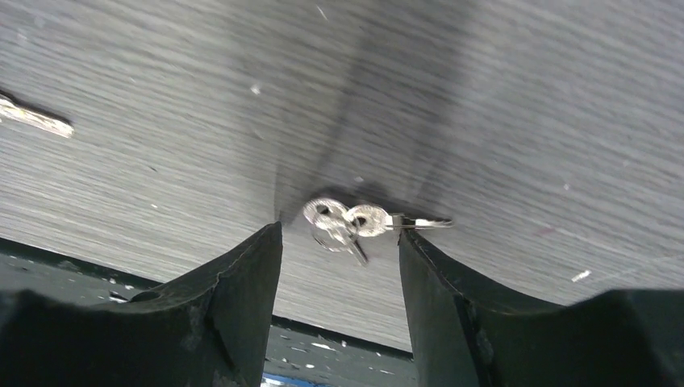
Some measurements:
**From the wrist camera view, how far is the key at (13, 112) from the fingertips?
a: 13 centimetres
b: 7 centimetres**
a: 13 centimetres

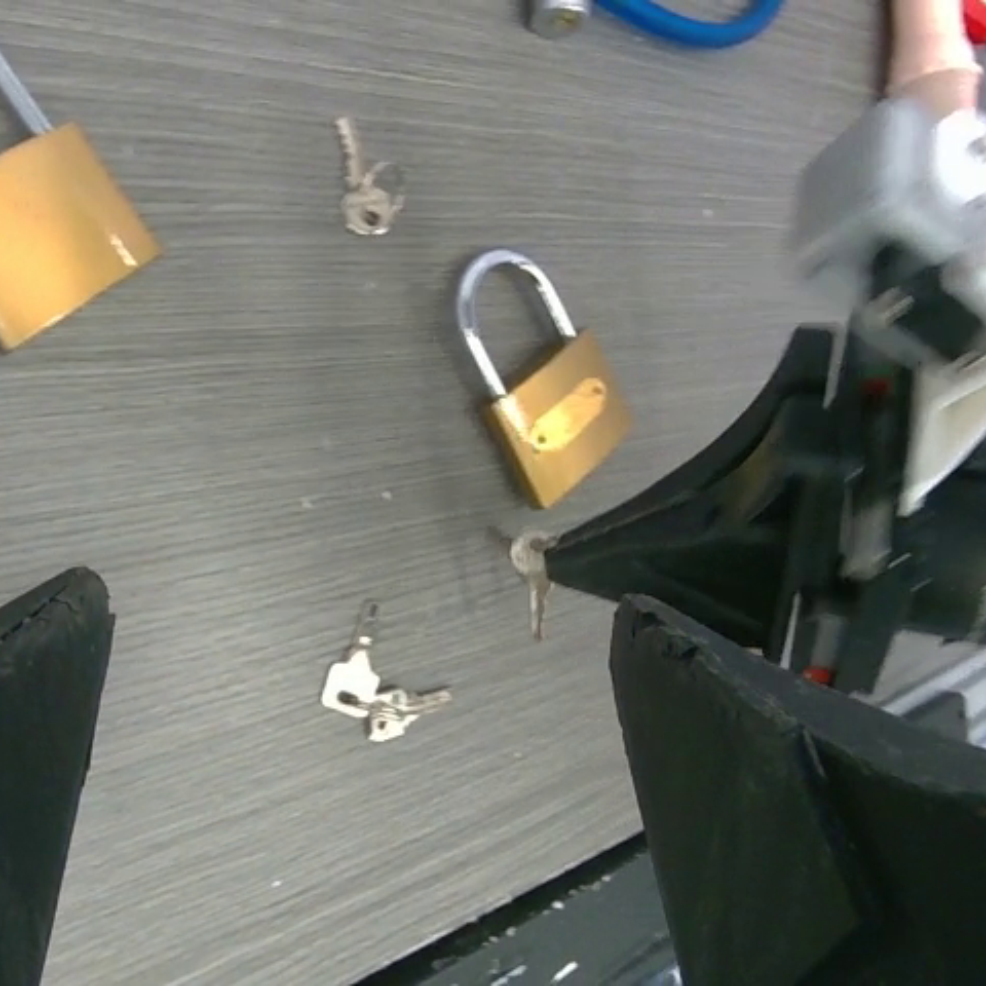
**From the wrist camera view, how far is the brass padlock at (561, 420) from the fingertips?
a: 16 centimetres
b: 10 centimetres
c: 35 centimetres
d: 23 centimetres**
d: 23 centimetres

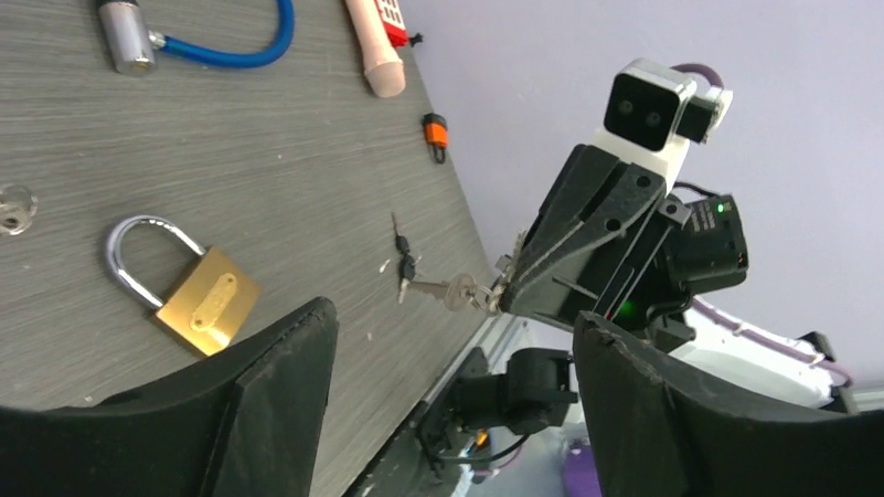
**From the wrist camera view, how far is the small silver key at (453, 291) from the fingertips?
a: 16 centimetres
b: 8 centimetres
c: 32 centimetres**
b: 8 centimetres

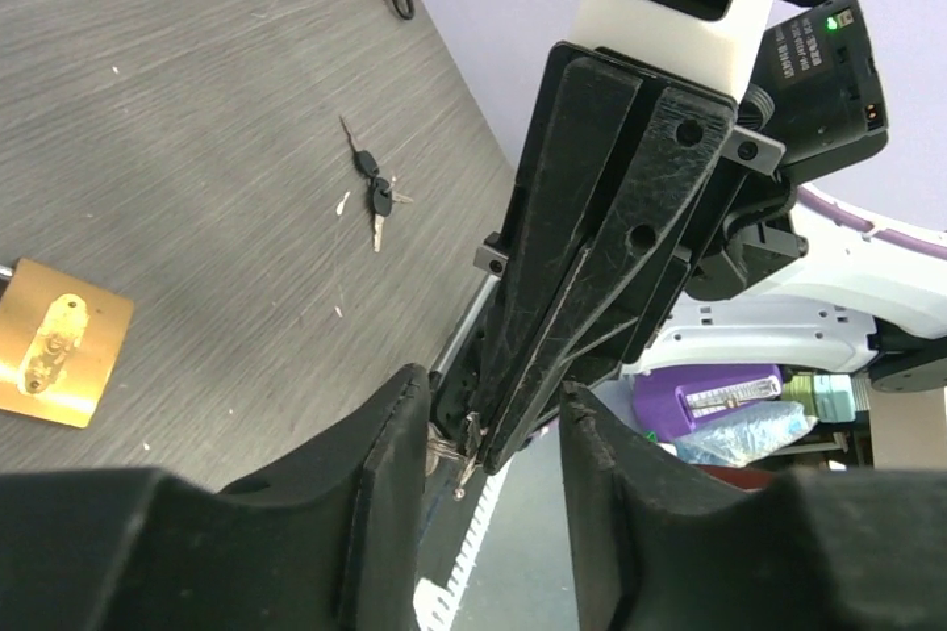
**From the wrist camera view, how far is the padlock from the fingertips?
a: 23 centimetres
b: 38 centimetres**
a: 23 centimetres

